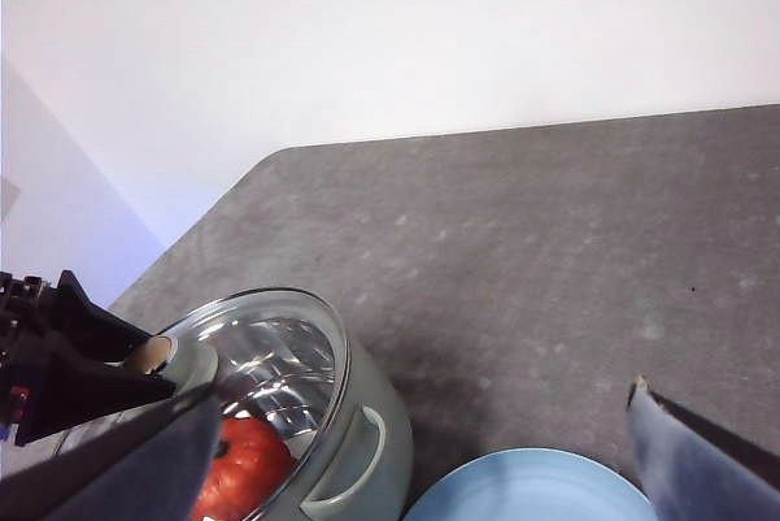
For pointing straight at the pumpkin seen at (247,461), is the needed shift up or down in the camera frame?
Down, as the camera sees it.
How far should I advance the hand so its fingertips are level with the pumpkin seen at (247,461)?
The pumpkin seen at (247,461): 22.4 cm.
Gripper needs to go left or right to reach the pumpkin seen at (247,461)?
The pumpkin seen at (247,461)? left.
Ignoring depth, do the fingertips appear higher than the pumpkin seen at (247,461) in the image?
Yes.
